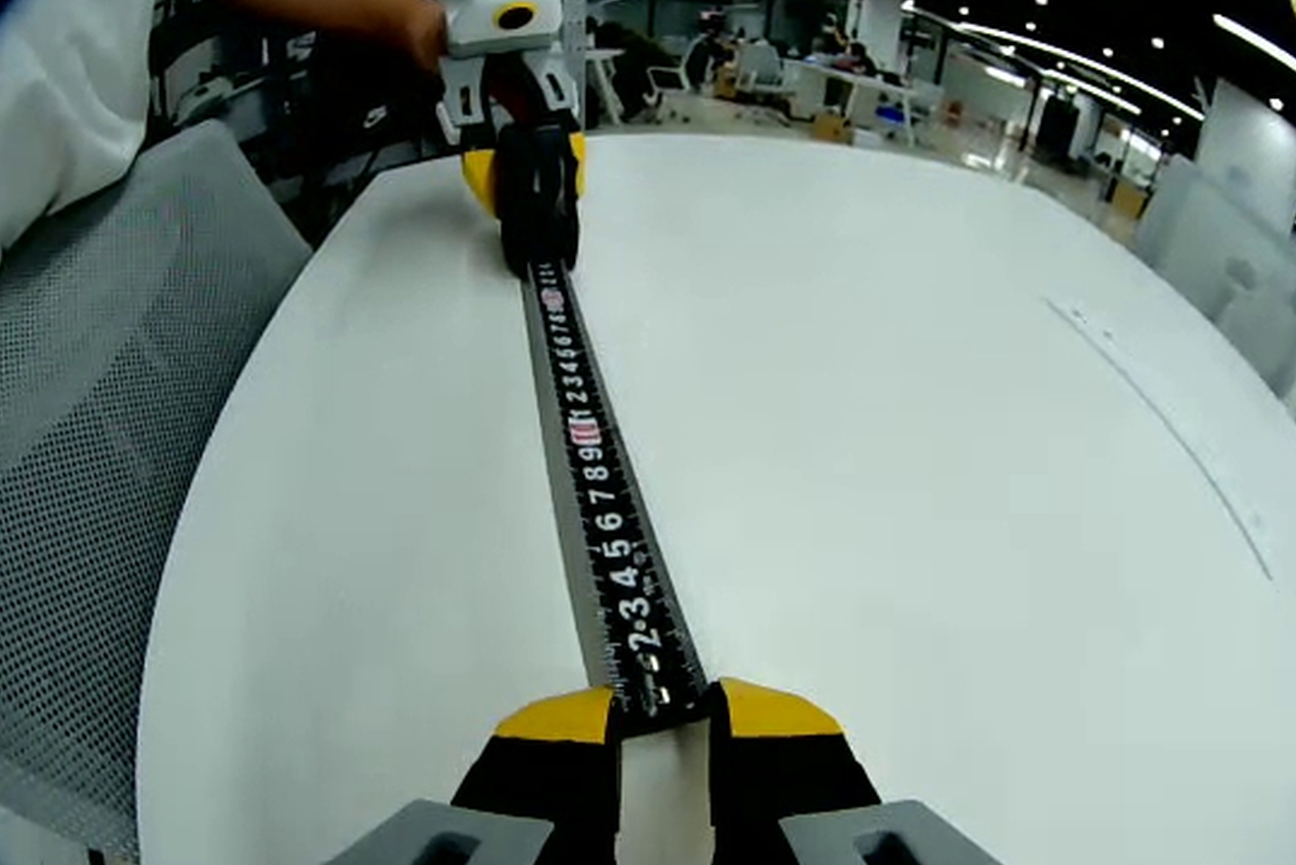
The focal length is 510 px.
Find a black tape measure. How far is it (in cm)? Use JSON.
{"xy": [654, 668], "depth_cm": 11.6}
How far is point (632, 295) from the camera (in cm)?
28.2
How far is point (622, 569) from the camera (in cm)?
14.5
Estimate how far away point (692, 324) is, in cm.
25.9
